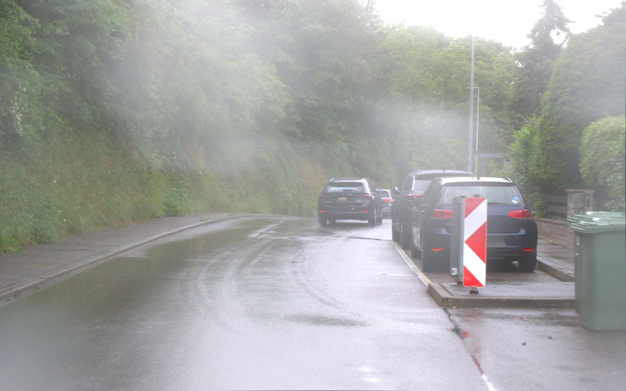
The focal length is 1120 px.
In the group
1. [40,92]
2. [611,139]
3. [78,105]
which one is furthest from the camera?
[78,105]

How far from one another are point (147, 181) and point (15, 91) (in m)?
11.4

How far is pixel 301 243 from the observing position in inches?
501

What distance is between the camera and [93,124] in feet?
90.7

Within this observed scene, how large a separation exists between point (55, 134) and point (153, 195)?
6846 millimetres

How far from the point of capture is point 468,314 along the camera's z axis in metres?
12.4

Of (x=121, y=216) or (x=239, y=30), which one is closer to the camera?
(x=121, y=216)

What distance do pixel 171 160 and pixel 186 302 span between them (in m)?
20.5

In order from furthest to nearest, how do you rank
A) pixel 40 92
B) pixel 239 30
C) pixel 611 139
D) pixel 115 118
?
1. pixel 239 30
2. pixel 115 118
3. pixel 40 92
4. pixel 611 139

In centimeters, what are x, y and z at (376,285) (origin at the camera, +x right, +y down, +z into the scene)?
(74, 105, 1255)

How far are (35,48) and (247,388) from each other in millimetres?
17242

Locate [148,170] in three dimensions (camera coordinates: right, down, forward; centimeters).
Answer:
(-477, -60, 3285)

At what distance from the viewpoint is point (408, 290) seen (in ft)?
41.2

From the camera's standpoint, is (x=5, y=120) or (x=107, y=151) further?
(x=107, y=151)

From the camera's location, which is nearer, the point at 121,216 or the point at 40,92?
the point at 40,92

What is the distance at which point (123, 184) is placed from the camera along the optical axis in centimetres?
2915

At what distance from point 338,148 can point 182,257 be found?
3949cm

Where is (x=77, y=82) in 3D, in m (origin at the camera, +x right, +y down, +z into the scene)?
(-5.13, -2.37, 24.55)

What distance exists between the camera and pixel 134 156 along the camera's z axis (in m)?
32.8

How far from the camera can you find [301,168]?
230 ft

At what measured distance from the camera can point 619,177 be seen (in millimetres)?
18266

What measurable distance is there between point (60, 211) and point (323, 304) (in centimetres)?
1048

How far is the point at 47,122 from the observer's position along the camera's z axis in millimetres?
21925
